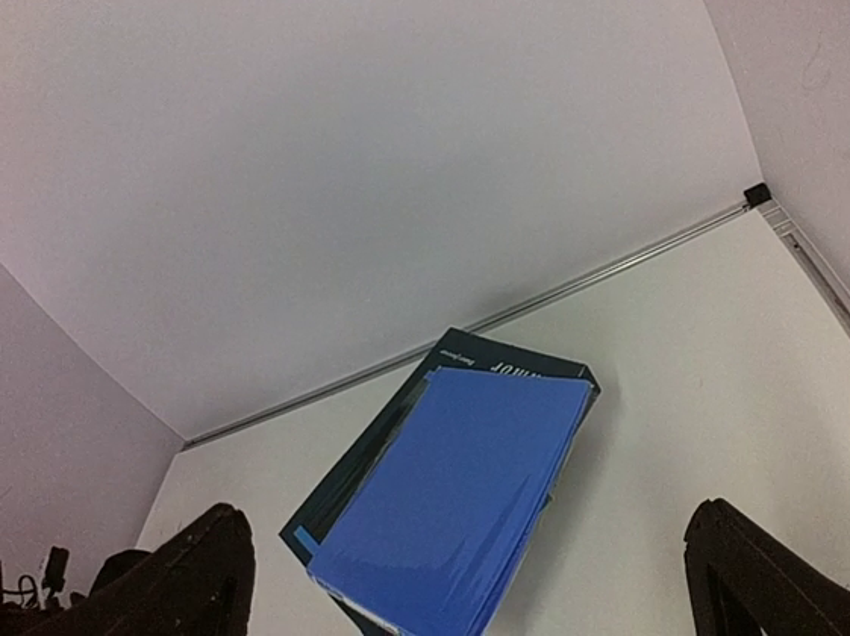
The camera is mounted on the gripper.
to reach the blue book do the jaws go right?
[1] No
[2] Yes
[1] No
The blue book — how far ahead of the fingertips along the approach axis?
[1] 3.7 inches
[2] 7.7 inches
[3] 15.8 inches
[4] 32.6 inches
[2] 7.7 inches
